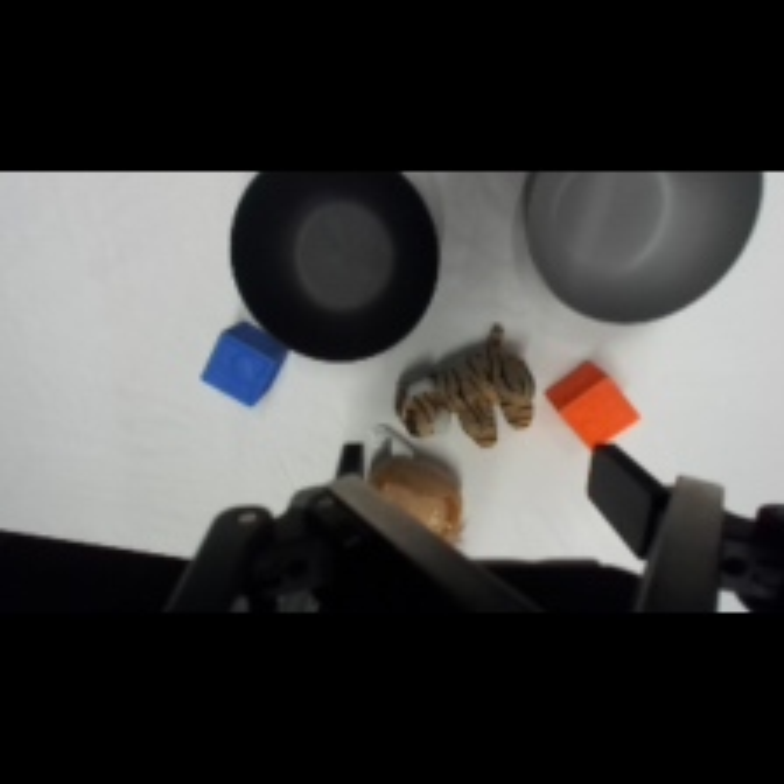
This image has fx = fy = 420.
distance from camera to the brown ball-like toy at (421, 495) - 414mm
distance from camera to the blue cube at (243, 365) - 398mm
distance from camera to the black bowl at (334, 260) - 410mm
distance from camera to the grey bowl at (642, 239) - 392mm
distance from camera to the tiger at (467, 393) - 386mm
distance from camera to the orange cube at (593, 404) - 401mm
